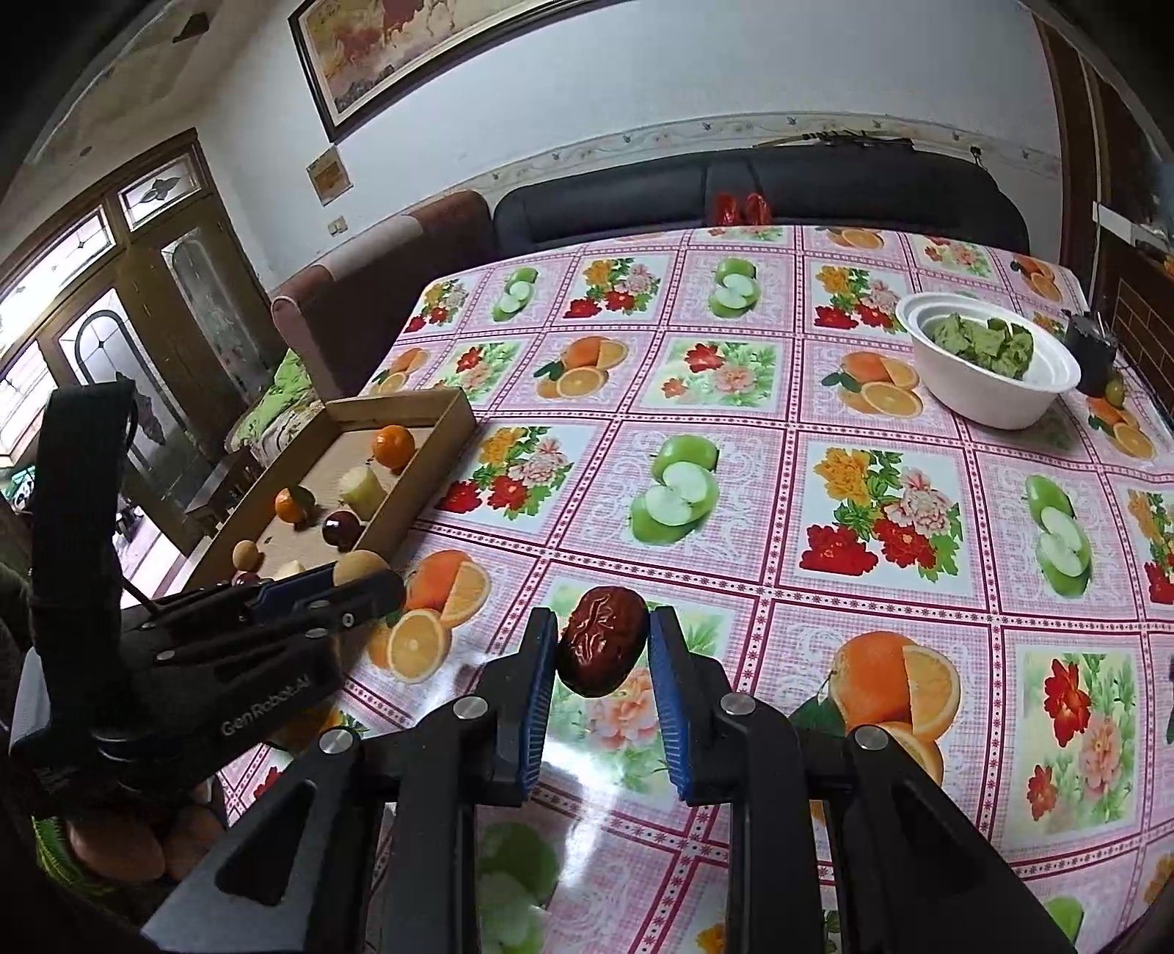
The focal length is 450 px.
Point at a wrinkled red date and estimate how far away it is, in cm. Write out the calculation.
Pixel: (605, 637)
Endpoints: (567, 625), (638, 657)
Size in pixels = sqrt((638 - 567)^2 + (657 - 625)^2) = 78 px
Real size: about 2.0 cm
Distance = focal length * real size / size in pixels = 450 * 2.0 / 78 = 11.5 cm
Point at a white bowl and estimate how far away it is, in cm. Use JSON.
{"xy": [972, 402], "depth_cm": 21.0}
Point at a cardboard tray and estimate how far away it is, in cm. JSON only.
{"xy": [332, 445], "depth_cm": 42.5}
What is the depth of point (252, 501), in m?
0.347
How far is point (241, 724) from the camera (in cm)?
7.7
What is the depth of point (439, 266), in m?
1.436
